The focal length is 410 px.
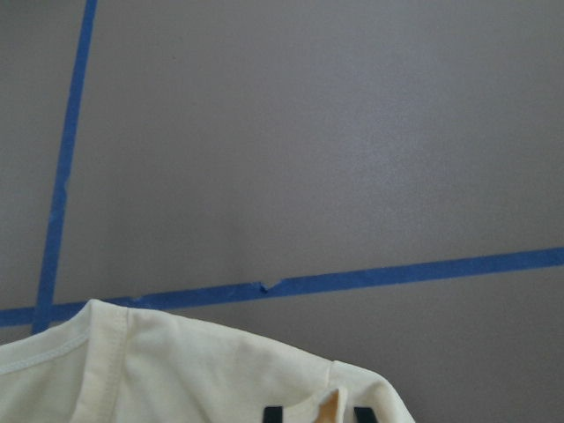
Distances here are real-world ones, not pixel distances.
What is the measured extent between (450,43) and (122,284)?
27.4 centimetres

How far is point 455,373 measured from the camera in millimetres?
200

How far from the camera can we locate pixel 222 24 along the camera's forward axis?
322mm

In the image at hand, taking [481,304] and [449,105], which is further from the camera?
[449,105]

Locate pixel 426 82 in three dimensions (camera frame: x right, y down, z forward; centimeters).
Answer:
(9.8, -8.8, 27.9)

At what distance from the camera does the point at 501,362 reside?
7.89 inches

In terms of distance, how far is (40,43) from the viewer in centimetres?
33.2

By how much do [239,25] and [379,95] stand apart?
0.416 ft

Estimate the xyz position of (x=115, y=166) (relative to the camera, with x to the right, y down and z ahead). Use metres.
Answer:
(-0.111, -0.029, 0.272)

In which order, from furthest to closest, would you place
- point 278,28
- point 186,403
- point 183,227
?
point 278,28, point 183,227, point 186,403

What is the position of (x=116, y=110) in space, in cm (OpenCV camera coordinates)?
(-12.0, -7.2, 29.3)

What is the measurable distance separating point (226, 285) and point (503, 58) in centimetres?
24.2

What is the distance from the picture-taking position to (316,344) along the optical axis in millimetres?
212

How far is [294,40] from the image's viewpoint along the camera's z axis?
1.007 ft

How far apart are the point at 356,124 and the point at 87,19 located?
246mm

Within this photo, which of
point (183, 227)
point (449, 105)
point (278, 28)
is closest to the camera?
point (183, 227)

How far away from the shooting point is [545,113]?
260mm

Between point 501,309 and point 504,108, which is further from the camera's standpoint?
point 504,108

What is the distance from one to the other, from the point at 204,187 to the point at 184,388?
0.385 feet

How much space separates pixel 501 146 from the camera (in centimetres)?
25.2

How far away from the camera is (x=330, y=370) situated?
7.73 inches

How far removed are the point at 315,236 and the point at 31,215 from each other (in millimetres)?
182

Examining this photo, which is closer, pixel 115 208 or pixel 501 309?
pixel 501 309
